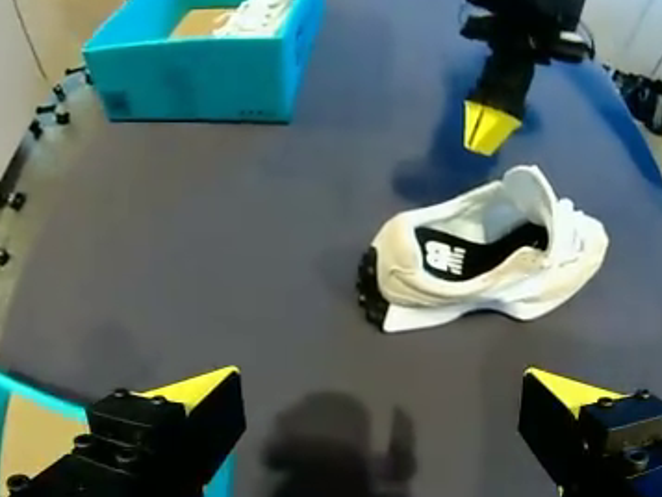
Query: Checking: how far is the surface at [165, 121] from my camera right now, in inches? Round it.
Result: Approx. 21 in
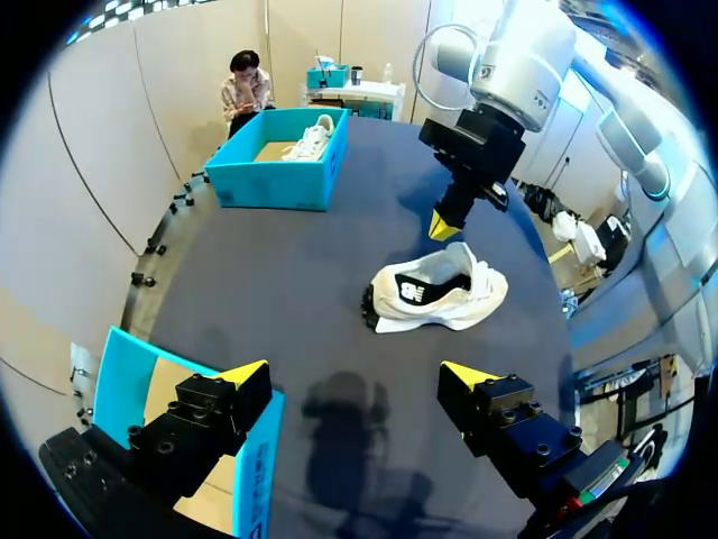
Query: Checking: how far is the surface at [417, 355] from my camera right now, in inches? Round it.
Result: Approx. 15 in
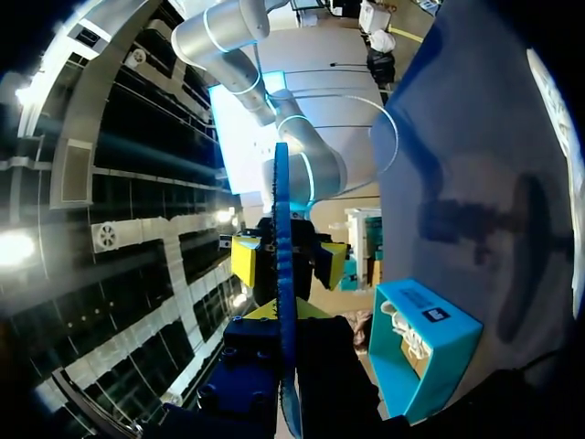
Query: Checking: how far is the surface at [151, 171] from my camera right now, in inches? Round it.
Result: Approx. 143 in
